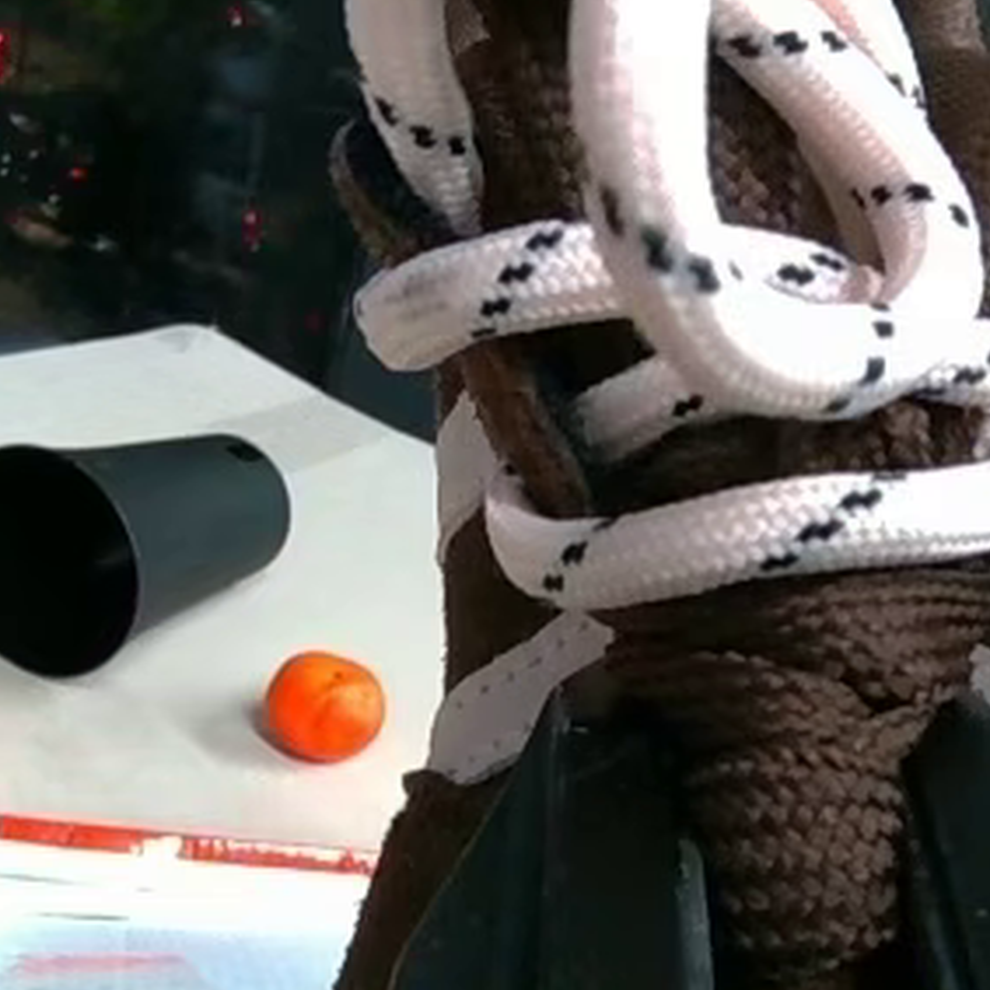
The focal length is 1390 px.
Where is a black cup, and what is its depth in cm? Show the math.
Location: (68, 589)
Edges: (111, 451), (122, 650)
Apparent size = sqrt((122 - 111)**2 + (650 - 451)**2) = 199 px
Actual size ~ 7.4 cm
Distance from the camera = focal length * actual size / apparent size = 1390 * 7.4 / 199 = 51.7 cm
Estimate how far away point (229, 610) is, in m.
0.569
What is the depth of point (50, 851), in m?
0.366
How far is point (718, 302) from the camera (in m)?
0.064
